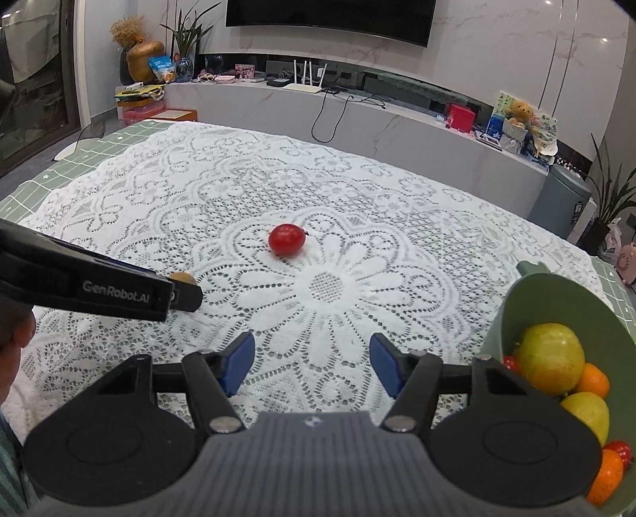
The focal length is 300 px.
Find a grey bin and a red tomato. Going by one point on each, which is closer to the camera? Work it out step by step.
Grey bin: pixel (564, 196), depth: about 95.5 cm
Red tomato: pixel (286, 239), depth: about 26.9 cm
Compare the depths: 26.9 < 95.5
Answer: red tomato
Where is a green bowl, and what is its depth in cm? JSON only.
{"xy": [541, 297], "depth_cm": 18.5}
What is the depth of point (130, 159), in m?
0.417
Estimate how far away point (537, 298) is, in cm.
18.5
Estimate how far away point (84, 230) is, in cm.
27.7
